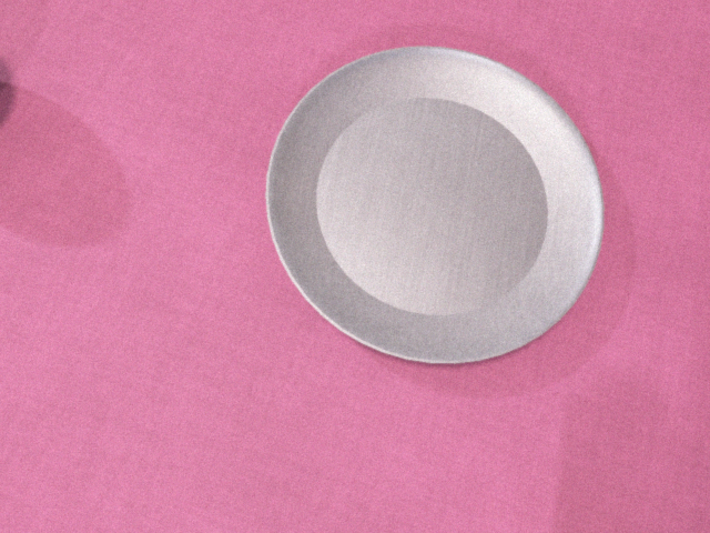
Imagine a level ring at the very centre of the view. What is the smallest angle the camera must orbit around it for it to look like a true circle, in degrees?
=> 17 deg
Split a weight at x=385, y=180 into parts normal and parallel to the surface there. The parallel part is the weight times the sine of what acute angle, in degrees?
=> 0 deg
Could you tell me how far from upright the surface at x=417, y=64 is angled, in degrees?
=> 65 deg
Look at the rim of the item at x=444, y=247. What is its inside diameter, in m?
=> 0.144 m
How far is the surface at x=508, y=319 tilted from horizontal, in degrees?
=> 21 deg
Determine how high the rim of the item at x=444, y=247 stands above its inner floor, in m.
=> 0.009 m
